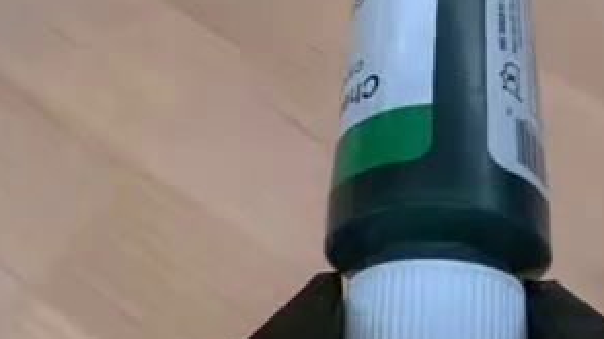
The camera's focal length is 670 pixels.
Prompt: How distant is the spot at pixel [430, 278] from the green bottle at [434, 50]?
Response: 3.8 cm.

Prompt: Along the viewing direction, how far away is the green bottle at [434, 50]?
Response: 10.5 cm.

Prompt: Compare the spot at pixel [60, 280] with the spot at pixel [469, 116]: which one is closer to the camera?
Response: The spot at pixel [469, 116].

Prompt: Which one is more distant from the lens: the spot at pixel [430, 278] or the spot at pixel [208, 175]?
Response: The spot at pixel [208, 175].

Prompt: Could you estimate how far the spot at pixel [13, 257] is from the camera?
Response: 20.5 cm.

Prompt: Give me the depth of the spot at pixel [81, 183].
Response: 21.0 cm.

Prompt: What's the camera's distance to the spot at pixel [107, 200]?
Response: 20.7 cm.

